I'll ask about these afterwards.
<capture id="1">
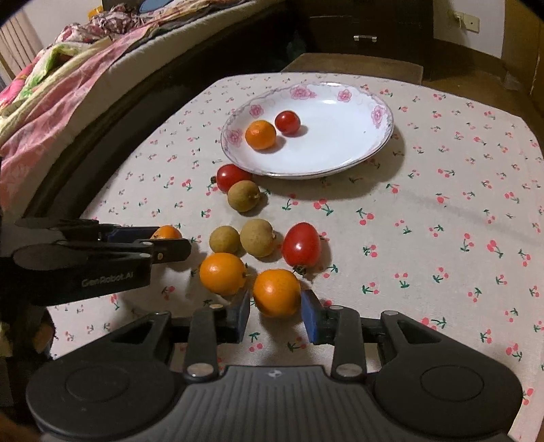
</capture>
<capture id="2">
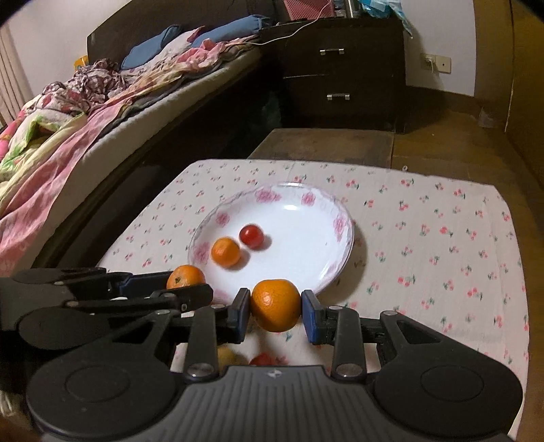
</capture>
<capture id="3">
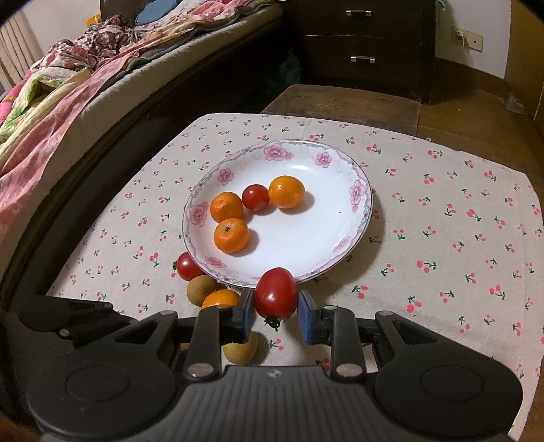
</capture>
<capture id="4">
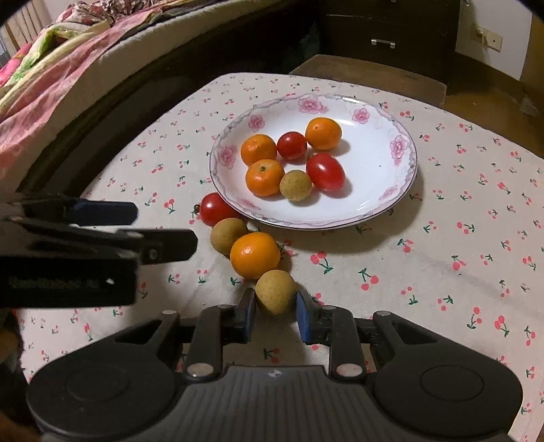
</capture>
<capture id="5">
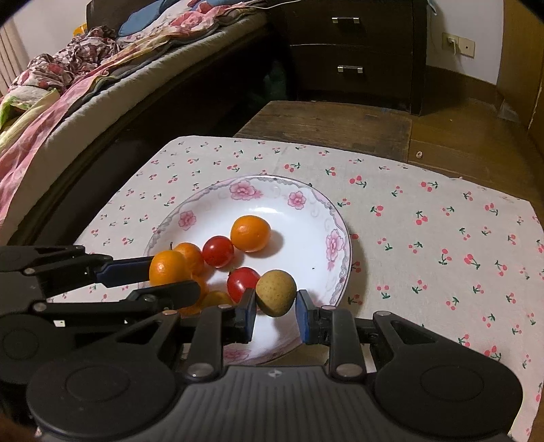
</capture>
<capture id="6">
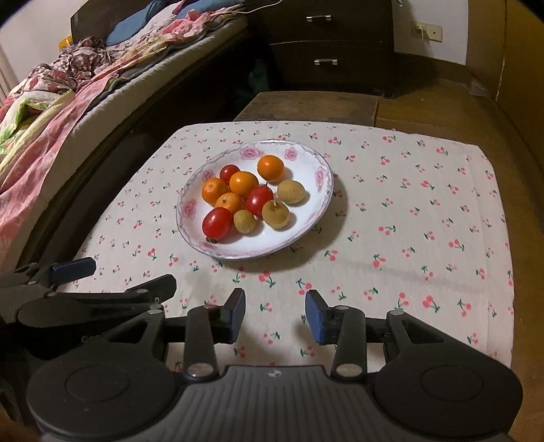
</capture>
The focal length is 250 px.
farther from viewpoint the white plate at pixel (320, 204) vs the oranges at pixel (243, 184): oranges
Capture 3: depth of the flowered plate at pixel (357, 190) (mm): 232
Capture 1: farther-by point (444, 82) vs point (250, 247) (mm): 548
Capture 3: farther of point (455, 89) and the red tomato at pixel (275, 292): point (455, 89)
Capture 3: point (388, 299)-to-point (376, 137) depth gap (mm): 106
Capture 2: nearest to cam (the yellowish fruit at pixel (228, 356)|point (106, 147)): yellowish fruit at pixel (228, 356)
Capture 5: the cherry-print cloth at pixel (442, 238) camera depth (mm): 204
